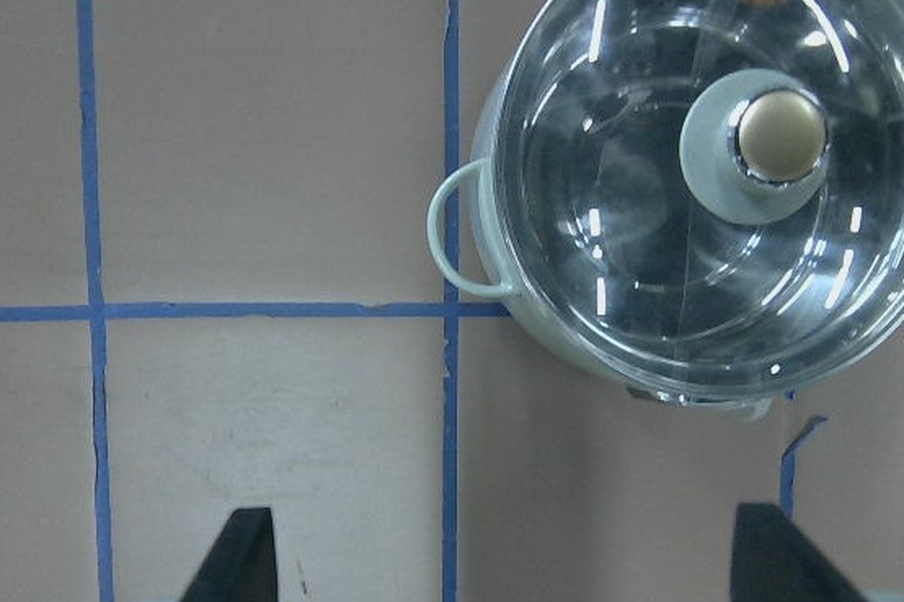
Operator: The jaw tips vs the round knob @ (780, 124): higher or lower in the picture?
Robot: lower
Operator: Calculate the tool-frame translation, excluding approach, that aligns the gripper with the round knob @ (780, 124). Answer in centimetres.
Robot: 12.5cm right, then 9.4cm up
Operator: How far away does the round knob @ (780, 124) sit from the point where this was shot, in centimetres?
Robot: 32.2cm
